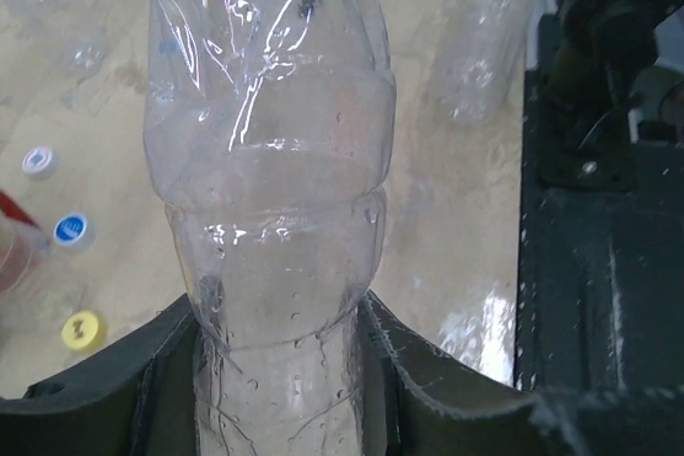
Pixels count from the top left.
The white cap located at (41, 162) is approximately 3.2 cm in width.
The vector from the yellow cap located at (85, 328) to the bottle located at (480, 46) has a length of 38.3 cm.
